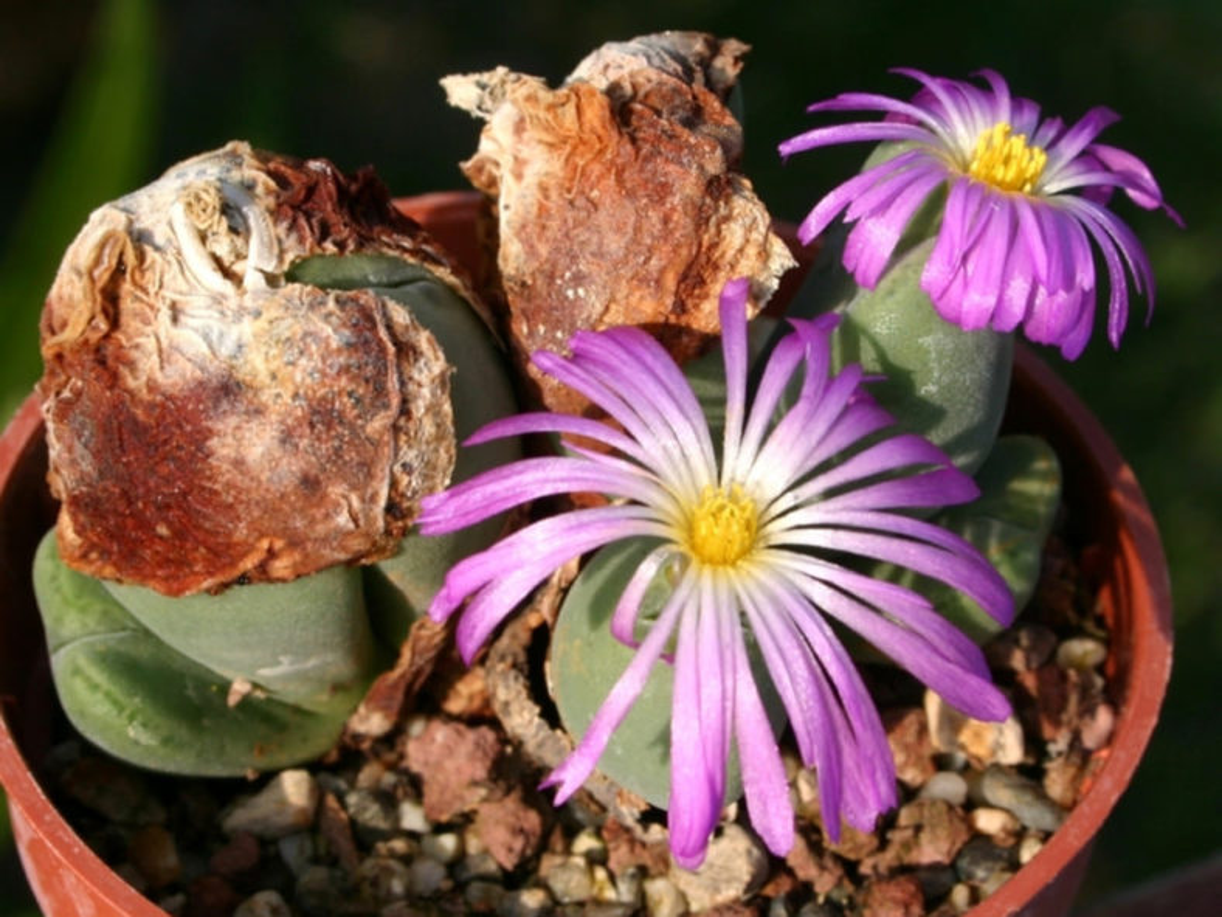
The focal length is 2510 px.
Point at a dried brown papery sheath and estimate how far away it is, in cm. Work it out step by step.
Position in the image: (238, 379)
Edges: (197, 590), (281, 159)
Size in the image = sqrt((281 - 197)^2 + (590 - 159)^2) = 439 px
Actual size: about 2.5 cm
Distance = focal length * actual size / size in the image = 2510 * 2.5 / 439 = 14.3 cm
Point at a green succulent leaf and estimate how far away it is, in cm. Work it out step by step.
Position in the image: (470, 413)
Edges: (405, 633), (421, 267)
Size in the image = sqrt((421 - 405)^2 + (633 - 267)^2) = 366 px
Actual size: about 2.2 cm
Distance = focal length * actual size / size in the image = 2510 * 2.2 / 366 = 15.1 cm
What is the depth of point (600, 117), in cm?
14.5
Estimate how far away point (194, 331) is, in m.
0.139
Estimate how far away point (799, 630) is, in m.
0.139
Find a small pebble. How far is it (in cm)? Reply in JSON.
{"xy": [973, 733], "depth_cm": 16.5}
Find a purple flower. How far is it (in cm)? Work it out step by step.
Position in the image: (737, 564)
Edges: (537, 363), (1002, 717)
Size in the image = sqrt((1002 - 537)^2 + (717 - 363)^2) = 584 px
Actual size: about 3.2 cm
Distance = focal length * actual size / size in the image = 2510 * 3.2 / 584 = 13.8 cm
